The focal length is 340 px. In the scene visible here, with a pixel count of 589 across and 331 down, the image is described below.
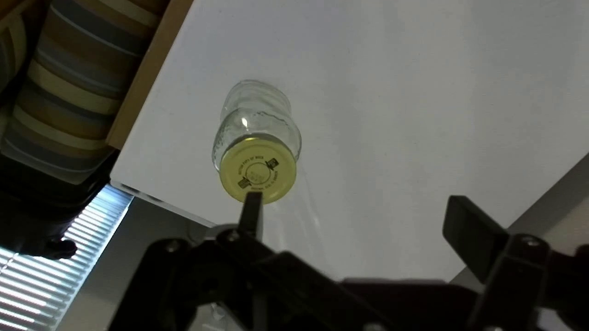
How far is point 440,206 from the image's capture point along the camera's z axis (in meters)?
0.549

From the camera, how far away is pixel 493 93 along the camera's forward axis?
46.7 cm

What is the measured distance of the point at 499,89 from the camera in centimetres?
46.5

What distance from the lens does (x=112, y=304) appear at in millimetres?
744

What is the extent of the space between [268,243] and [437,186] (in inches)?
11.18

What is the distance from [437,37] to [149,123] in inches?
15.05

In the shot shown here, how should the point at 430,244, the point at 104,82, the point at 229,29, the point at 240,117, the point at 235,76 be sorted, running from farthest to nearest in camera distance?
the point at 430,244
the point at 104,82
the point at 235,76
the point at 229,29
the point at 240,117

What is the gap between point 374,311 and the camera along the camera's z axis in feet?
0.244

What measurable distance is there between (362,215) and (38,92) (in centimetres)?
49.1

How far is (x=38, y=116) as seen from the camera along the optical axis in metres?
0.458

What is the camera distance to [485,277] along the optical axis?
129 millimetres

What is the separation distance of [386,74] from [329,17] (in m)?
0.105

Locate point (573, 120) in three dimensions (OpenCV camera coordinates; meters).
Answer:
(0.409, -0.069, 0.496)

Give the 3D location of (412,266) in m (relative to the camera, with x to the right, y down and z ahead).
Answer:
(0.210, 0.178, 0.605)

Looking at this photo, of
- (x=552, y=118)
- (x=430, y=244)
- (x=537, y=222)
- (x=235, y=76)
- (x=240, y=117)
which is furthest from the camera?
(x=537, y=222)

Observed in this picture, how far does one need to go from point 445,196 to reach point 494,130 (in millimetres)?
123

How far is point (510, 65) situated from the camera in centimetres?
45.1

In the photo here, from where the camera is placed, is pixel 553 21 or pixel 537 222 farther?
pixel 537 222

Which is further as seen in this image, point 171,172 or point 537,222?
point 537,222

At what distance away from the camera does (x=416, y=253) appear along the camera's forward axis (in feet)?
1.946

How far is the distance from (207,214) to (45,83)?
273 millimetres

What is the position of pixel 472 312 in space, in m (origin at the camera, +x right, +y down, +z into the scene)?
(0.040, 0.033, 0.076)

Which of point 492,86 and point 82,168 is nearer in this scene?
point 492,86
